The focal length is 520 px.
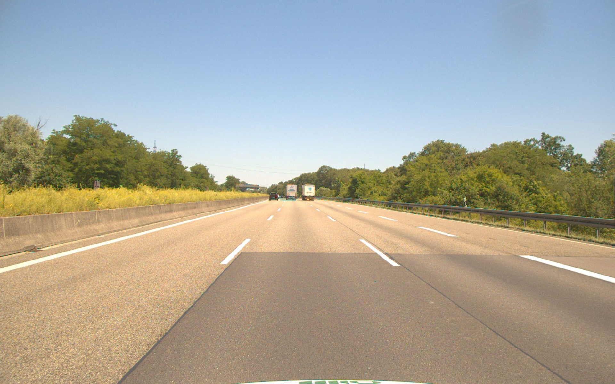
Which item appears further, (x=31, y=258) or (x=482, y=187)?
(x=482, y=187)

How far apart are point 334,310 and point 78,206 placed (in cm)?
1350

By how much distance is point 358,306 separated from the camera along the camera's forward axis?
7.07 m

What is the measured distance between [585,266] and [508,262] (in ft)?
5.22

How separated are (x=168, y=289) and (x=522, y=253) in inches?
385

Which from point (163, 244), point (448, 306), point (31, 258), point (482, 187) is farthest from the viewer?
point (482, 187)

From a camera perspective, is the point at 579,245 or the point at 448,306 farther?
the point at 579,245

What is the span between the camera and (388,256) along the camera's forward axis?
1263cm

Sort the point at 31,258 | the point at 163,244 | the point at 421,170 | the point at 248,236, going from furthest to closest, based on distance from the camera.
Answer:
the point at 421,170, the point at 248,236, the point at 163,244, the point at 31,258

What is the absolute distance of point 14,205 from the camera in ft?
46.4

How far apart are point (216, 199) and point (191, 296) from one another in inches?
1557

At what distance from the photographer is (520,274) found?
1013 cm

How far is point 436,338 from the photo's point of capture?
18.2 feet

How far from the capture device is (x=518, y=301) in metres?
7.50

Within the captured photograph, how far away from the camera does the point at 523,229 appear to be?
23377mm

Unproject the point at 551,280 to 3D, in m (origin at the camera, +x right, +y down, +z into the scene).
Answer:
(4.39, 1.61, 9.50)

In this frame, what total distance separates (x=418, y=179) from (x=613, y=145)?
94.5 ft

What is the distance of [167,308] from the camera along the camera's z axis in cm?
675

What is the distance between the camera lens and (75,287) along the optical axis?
8.24 meters

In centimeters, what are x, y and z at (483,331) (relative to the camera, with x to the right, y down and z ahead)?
(192, 152, 580)

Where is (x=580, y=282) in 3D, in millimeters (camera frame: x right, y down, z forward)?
(4803, 1595, 9277)

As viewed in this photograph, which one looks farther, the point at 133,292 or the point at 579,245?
the point at 579,245

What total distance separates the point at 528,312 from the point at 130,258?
335 inches
